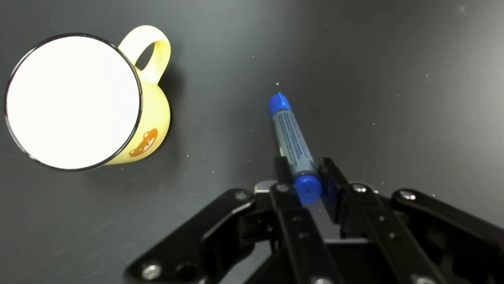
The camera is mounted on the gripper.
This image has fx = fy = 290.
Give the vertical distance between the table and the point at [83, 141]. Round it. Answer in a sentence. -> Its height is 8 cm.
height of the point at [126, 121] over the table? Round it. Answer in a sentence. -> It's 9 cm up.
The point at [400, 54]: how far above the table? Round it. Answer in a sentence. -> It's 0 cm up.
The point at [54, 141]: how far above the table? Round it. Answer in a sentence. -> Its height is 8 cm.
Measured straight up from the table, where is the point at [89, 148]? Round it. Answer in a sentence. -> It's 8 cm up.
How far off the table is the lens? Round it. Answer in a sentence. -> It's 28 cm up.
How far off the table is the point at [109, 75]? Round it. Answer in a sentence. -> Its height is 9 cm.
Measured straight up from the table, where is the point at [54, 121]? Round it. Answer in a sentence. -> It's 8 cm up.
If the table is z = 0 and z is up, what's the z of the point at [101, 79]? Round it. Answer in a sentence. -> Its height is 8 cm.
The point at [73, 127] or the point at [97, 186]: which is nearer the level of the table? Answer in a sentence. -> The point at [97, 186] is lower.
